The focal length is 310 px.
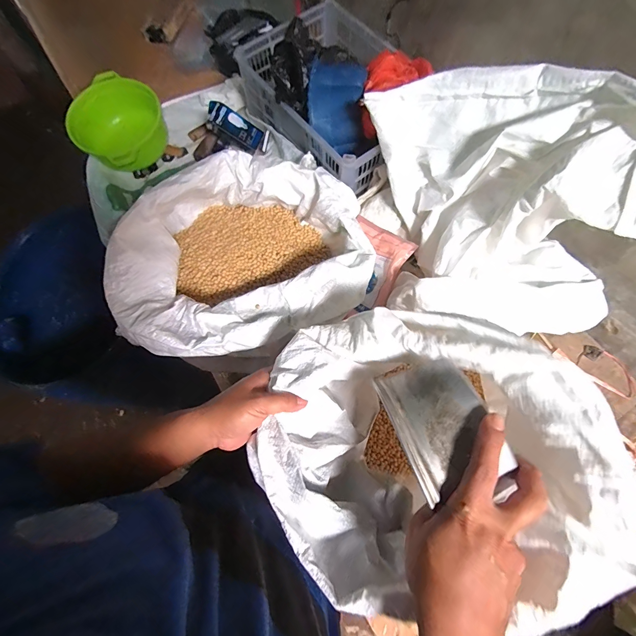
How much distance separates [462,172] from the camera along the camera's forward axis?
20.61 inches

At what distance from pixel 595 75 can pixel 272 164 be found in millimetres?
469

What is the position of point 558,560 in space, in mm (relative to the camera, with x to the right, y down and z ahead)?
(202, 204, 262)

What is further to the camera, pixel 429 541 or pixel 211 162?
pixel 211 162

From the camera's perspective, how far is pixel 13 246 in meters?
1.007

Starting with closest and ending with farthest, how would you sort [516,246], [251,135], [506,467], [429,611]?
[429,611]
[506,467]
[516,246]
[251,135]

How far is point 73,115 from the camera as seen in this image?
725 mm

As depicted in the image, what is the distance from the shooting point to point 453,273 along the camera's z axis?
562mm

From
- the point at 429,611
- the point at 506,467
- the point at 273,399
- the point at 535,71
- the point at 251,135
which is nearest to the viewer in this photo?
the point at 429,611

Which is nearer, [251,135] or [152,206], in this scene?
[152,206]

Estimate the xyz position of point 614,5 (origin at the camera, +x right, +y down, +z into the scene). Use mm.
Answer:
(385, -405, 405)

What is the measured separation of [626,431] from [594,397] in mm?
504

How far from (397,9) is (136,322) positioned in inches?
30.44

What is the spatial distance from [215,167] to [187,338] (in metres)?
0.276

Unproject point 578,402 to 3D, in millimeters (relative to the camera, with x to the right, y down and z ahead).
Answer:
(247, 80, 296)

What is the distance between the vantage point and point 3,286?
1044 mm

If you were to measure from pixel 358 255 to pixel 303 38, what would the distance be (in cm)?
56.2

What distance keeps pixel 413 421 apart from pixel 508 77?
54.0cm

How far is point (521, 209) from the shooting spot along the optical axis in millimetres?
460

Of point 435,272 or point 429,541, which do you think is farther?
point 435,272

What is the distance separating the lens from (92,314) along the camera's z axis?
118.7 centimetres

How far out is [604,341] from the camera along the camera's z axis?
623 millimetres

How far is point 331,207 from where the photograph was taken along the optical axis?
524mm
